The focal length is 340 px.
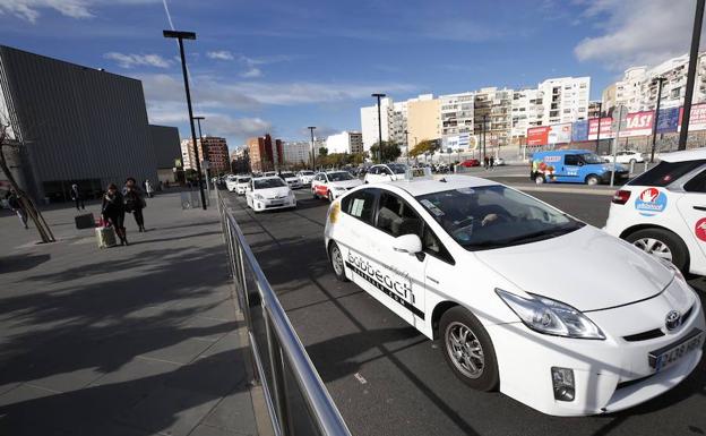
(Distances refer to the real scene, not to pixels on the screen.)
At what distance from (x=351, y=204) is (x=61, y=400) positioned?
140 inches

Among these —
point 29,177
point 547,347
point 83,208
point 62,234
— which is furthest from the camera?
point 29,177

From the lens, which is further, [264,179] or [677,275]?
[264,179]

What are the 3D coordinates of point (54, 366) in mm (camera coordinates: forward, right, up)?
(3209, -2830, -1407)

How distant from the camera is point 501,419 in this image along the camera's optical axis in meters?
2.40

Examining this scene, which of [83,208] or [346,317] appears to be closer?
[346,317]

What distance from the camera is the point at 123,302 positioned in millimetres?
4785

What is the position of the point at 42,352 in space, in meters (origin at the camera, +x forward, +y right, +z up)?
(3.47, -3.19, -1.38)

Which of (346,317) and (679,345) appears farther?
(346,317)

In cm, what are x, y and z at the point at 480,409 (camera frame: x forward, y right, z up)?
(251, 94, -142)

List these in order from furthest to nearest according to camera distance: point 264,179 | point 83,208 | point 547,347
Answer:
point 83,208 → point 264,179 → point 547,347

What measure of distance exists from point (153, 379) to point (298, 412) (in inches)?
96.2

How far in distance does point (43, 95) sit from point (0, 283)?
120ft

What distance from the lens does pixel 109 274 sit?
6.20 metres

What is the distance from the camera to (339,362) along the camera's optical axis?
3.23m

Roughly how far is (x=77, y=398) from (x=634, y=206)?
21.2 feet

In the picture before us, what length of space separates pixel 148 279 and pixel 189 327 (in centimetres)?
253

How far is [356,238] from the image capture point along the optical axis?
4.38 m

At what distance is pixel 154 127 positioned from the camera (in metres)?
61.2

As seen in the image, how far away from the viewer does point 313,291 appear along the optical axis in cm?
505

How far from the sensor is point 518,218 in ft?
11.2

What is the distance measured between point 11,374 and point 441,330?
3.94 metres

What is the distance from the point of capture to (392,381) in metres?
2.92
